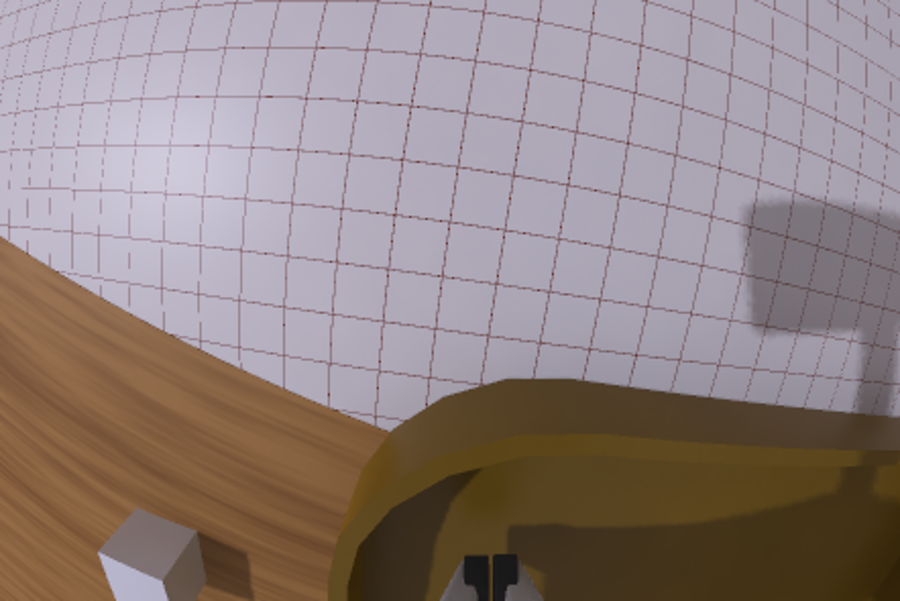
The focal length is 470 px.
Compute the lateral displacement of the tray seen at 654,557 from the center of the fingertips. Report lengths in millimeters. Right 54 millimeters.
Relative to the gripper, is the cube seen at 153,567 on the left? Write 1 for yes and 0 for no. 1
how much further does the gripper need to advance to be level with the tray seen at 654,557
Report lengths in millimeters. 18 millimeters.
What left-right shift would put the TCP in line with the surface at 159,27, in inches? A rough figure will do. Left 4 inches.
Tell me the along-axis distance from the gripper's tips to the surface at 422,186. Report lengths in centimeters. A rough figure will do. 2 centimeters.
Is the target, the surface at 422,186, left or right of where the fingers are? Left.
